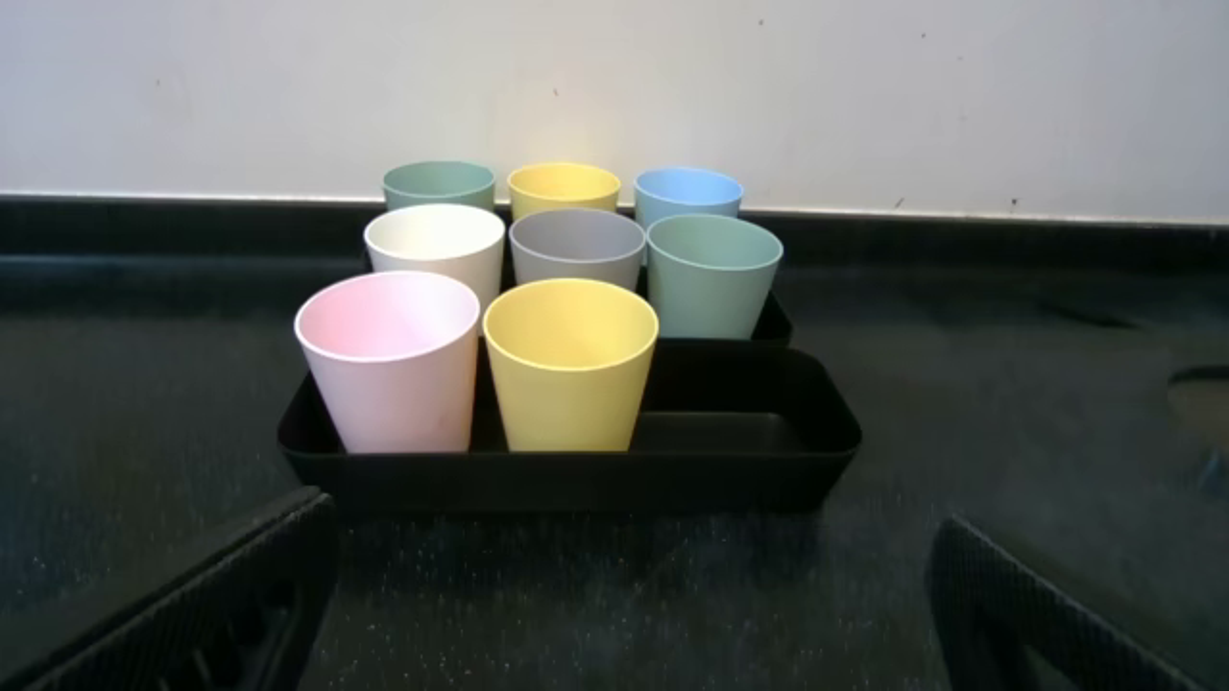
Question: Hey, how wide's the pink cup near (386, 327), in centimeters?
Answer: 6.5 centimeters

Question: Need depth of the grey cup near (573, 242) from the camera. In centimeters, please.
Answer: 36.3 centimeters

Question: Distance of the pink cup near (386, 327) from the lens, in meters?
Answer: 0.296 meters

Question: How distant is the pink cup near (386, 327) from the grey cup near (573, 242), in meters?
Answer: 0.121 meters

